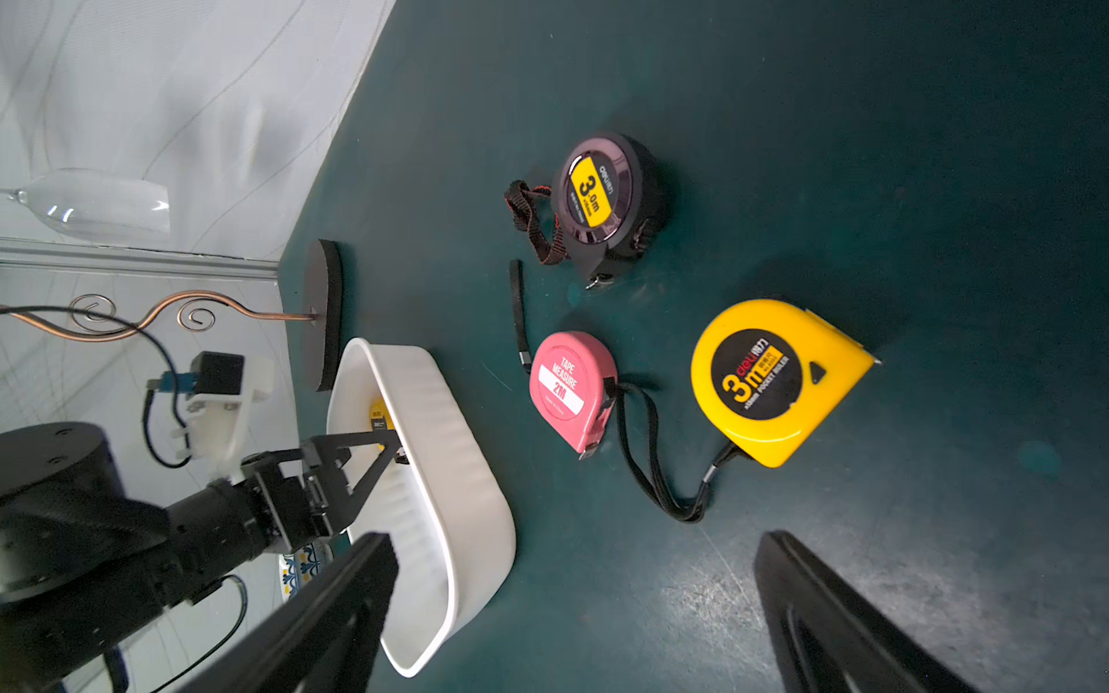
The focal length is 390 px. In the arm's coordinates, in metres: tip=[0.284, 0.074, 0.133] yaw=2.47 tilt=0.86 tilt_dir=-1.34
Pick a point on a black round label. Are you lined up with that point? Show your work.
Black round label: at (756, 367)
Spot straight below the gripper: (734, 464)
Error right in the picture ≈ 0.017 m
Error up in the picture ≈ 0.043 m
Picture right, in the arm's axes = (cos(yaw), sin(yaw)) = (cos(2.47), sin(2.47)) = (-0.783, 0.622)
Picture up, in the arm's axes = (-sin(yaw), cos(yaw)) = (-0.622, -0.783)
Move = error right × picture right + error up × picture up = 0.017 × (-0.783, 0.622) + 0.043 × (-0.622, -0.783) = (-0.040, -0.023) m
New position = tip + move = (0.284, 0.074) + (-0.040, -0.023) = (0.244, 0.051) m
Distance to move = √((-0.040)² + (-0.023)²) = 0.046 m
Lined up (within 0.02 m)? 0.046 ≥ 0.02, so no
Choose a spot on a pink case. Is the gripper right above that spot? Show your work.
Pink case: at (572, 367)
Spot straight below the gripper: (734, 464)
Error right in the picture ≈ -0.090 m
Error up in the picture ≈ 0.039 m
Picture right, in the arm's axes = (cos(yaw), sin(yaw)) = (cos(2.47), sin(2.47)) = (-0.783, 0.622)
Picture up, in the arm's axes = (-sin(yaw), cos(yaw)) = (-0.622, -0.783)
Move = error right × picture right + error up × picture up = -0.090 × (-0.783, 0.622) + 0.039 × (-0.622, -0.783) = (0.046, -0.087) m
New position = tip + move = (0.284, 0.074) + (0.046, -0.087) = (0.330, -0.013) m
Distance to move = √(0.046² + (-0.087)²) = 0.098 m
Lined up (within 0.02 m)? 0.098 ≥ 0.02, so no
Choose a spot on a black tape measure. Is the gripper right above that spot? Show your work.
Black tape measure: at (610, 193)
Spot straight below the gripper: (734, 464)
Error right in the picture ≈ -0.049 m
Error up in the picture ≈ 0.121 m
Picture right, in the arm's axes = (cos(yaw), sin(yaw)) = (cos(2.47), sin(2.47)) = (-0.783, 0.622)
Picture up, in the arm's axes = (-sin(yaw), cos(yaw)) = (-0.622, -0.783)
Move = error right × picture right + error up × picture up = -0.049 × (-0.783, 0.622) + 0.121 × (-0.622, -0.783) = (-0.037, -0.125) m
New position = tip + move = (0.284, 0.074) + (-0.037, -0.125) = (0.247, -0.051) m
Distance to move = √((-0.037)² + (-0.125)²) = 0.130 m
Lined up (within 0.02 m)? 0.130 ≥ 0.02, so no
